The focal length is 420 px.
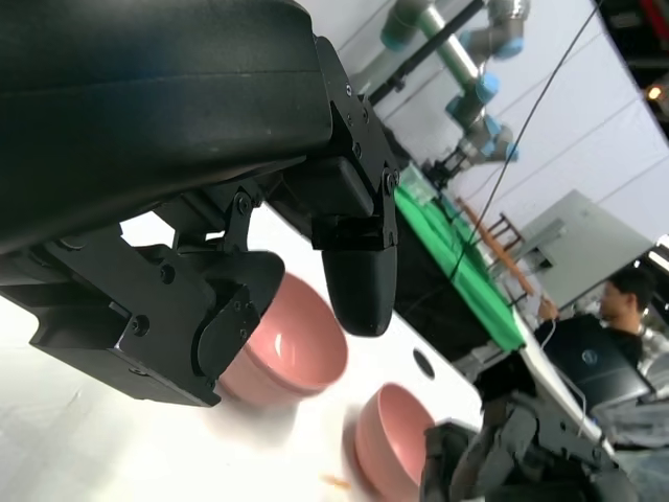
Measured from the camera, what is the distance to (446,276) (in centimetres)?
109.4

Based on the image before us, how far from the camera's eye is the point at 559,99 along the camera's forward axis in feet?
6.622

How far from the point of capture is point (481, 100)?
4.170ft

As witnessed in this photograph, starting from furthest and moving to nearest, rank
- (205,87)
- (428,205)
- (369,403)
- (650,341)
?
(650,341)
(428,205)
(369,403)
(205,87)

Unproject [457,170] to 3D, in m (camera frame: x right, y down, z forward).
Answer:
(0.415, -0.284, 1.468)

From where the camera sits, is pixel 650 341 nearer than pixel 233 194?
No

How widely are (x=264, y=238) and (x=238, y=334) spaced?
0.444 m

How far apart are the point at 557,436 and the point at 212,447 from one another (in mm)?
222

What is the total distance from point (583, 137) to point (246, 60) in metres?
2.453

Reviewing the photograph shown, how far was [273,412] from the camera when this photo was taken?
0.361 m

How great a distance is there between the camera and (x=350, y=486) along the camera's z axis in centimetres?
37.6

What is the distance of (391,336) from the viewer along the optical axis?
0.683 m

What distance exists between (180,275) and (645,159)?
267.9cm

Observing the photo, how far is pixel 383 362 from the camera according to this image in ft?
1.949

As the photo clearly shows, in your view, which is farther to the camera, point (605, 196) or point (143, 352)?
point (605, 196)

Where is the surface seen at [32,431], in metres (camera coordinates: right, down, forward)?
(-0.160, 0.094, 0.214)

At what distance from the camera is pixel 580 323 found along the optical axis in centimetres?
159.2

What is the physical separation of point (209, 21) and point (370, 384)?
1.662ft

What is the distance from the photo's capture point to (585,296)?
1.398m

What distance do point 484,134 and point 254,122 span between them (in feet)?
4.638

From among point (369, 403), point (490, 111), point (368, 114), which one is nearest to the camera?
point (368, 114)

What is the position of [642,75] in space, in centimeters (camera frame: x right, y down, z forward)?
(169.9, -98.6, 230.7)
